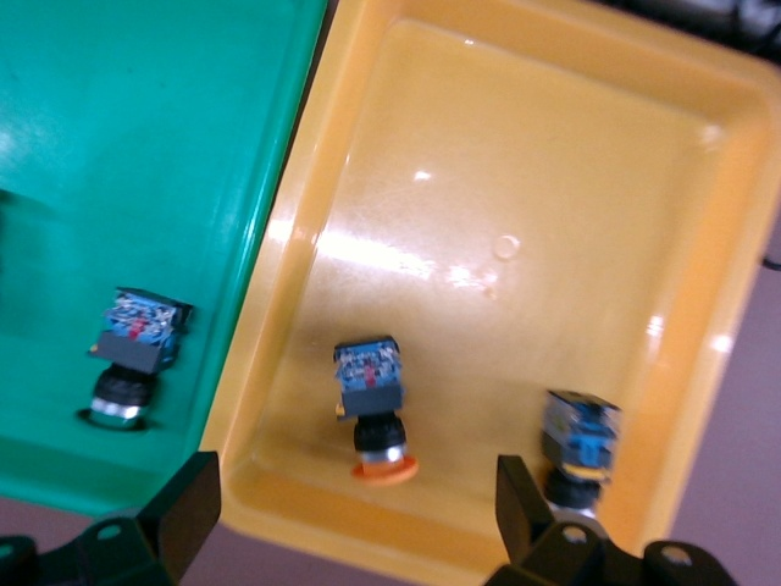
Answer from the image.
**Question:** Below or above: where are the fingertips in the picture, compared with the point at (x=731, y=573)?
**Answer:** above

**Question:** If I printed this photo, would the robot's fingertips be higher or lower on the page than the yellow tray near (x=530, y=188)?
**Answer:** lower

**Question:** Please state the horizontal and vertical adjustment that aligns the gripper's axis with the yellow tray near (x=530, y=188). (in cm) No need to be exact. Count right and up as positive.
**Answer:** [9, 11]

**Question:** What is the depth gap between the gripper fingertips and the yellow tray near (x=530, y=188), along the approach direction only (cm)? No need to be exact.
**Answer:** 13

